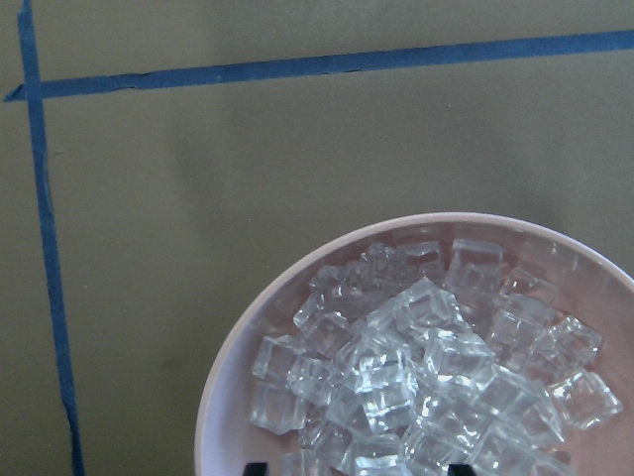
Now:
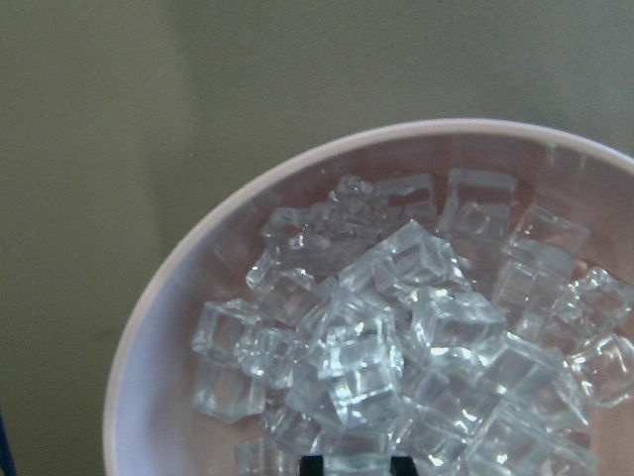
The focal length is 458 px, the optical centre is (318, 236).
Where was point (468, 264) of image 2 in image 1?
[468, 310]
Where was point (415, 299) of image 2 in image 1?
[427, 338]
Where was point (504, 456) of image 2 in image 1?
[498, 466]
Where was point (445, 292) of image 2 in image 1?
[450, 332]
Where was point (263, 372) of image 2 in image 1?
[307, 393]
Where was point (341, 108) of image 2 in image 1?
[368, 185]
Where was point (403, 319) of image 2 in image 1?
[417, 354]
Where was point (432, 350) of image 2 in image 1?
[439, 377]
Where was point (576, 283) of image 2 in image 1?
[553, 328]
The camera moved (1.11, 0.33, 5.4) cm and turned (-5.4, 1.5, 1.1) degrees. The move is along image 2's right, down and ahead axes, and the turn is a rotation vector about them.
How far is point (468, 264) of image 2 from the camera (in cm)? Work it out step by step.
Same point in image 1: (468, 310)
Lens distortion: small
With the camera's turn undone = (468, 310) rotated by (5.4, -1.5, -1.1) degrees = (454, 263)
Disparity in x = 454 − 468 = -14 px
Pixels from centre = 454 − 318 = 136 px
Depth = (focal length × move right − pixels from centre × move ahead) ÷ disparity = (458 × 1.11 − 136 × 5.4) ÷ (-14) = (508.38 − 734.4) ÷ (-14) = -226.02 ÷ (-14) = 16.1 cm
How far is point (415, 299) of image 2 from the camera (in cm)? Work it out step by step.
Same point in image 1: (427, 338)
Lens distortion: small
With the camera's turn undone = (427, 338) rotated by (5.4, -1.5, -1.1) degrees = (414, 291)
Disparity in y = 291 − 299 = -8 px, too small to triangulate
Estimated depth ≈ 16.3 cm
